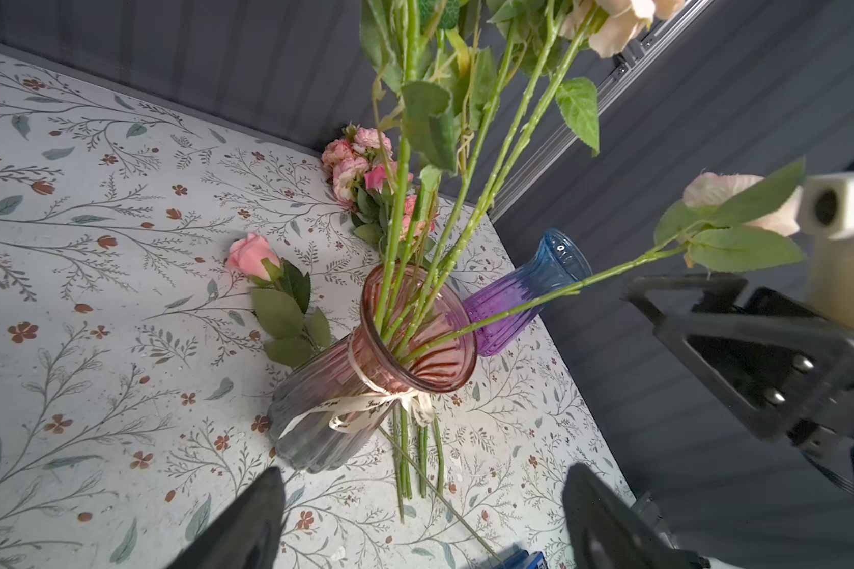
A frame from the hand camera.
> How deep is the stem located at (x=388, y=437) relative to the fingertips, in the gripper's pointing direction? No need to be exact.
Around 0.23 m
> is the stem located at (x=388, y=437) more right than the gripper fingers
No
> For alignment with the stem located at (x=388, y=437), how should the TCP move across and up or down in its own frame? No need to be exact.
0.04 m to the left / 0.25 m down
